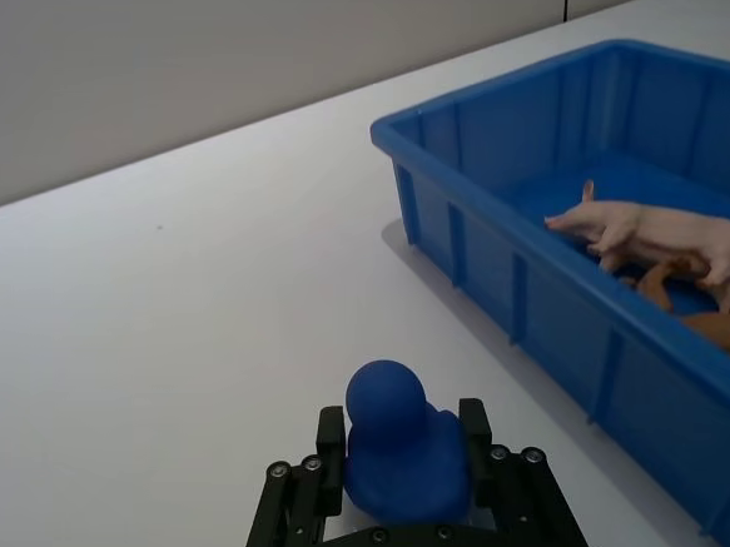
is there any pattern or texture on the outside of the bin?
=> yes, its sides have raised vertical ribs.
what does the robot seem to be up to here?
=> it seems to be picking up or moving a toy with its gripper, maybe to put it away with the others.
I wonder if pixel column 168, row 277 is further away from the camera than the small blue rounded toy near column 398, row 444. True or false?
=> true
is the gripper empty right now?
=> no, it's holding a blue rounded toy.
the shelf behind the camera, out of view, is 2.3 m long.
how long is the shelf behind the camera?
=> the shelf is 2.3 m long.
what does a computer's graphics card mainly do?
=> renders images for the display
